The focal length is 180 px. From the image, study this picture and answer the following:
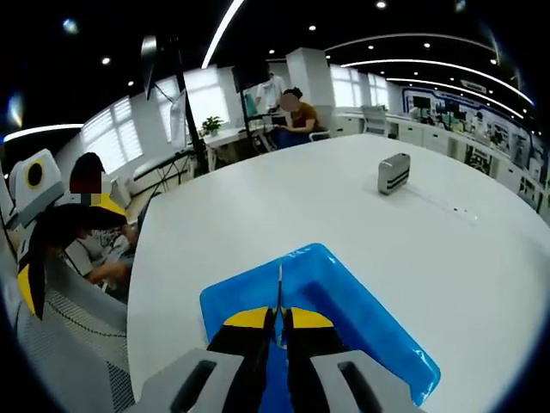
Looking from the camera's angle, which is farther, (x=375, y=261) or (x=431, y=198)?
(x=431, y=198)

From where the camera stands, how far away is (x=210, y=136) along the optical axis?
2.553 metres

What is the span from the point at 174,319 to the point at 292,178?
0.395 m

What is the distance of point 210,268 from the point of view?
23.7cm

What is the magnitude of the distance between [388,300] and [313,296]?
3.28 inches

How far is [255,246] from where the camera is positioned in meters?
0.261

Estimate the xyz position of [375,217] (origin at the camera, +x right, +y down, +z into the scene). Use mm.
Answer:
(164, -4, 271)

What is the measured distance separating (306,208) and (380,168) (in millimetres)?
169

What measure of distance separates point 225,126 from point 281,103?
2359 millimetres

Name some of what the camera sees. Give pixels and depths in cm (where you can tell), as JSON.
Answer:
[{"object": "tweezers", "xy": [279, 297]}, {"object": "container", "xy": [361, 323], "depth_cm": 12.5}]

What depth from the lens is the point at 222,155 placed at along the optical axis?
2.478 meters

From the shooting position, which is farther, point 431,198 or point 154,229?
point 154,229

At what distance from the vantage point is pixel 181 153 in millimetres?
571

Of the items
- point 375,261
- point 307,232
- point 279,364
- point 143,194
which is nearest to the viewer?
point 279,364

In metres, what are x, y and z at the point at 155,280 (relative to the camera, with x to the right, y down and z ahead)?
(-0.189, 0.095, 0.224)

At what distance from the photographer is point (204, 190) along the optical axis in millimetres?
493

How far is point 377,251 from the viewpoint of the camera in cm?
21.2

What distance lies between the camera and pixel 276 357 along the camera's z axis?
0.127 metres
